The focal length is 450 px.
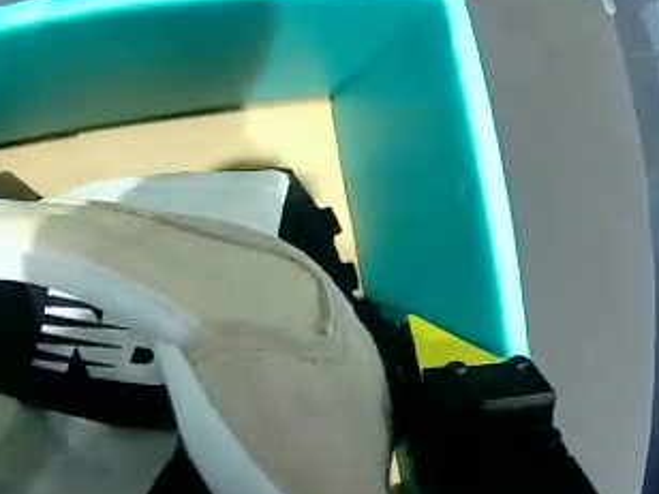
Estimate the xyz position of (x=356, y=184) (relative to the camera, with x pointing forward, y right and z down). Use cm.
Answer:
(23.7, 1.4, -3.3)

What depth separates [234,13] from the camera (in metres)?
0.114

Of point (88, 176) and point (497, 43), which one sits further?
point (497, 43)

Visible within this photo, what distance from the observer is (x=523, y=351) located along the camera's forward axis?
13.4 cm

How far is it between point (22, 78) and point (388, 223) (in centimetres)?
16.5

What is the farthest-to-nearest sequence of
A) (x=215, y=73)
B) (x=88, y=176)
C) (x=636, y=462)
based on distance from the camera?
(x=636, y=462) → (x=88, y=176) → (x=215, y=73)

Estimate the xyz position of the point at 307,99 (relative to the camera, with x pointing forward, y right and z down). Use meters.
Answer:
(0.244, -0.013, -0.082)

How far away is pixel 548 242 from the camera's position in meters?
0.307

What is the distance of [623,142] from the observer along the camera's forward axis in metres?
0.324

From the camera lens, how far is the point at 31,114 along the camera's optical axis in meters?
0.166

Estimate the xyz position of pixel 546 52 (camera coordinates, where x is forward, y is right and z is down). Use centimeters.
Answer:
(29.6, 16.7, -14.5)

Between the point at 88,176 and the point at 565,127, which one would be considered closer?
the point at 88,176

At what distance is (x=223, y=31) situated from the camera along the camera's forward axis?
0.126m

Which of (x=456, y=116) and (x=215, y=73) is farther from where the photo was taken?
(x=215, y=73)

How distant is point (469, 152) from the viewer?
129 mm

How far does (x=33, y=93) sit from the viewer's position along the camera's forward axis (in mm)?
141

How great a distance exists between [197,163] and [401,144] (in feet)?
0.375

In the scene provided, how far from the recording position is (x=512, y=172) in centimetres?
29.4

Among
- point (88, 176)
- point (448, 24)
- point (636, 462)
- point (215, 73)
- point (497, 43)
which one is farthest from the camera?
point (636, 462)

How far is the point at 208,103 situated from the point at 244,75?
4.2 centimetres

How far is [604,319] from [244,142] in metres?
0.315

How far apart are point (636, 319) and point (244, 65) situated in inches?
15.26

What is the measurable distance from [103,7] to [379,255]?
170 millimetres
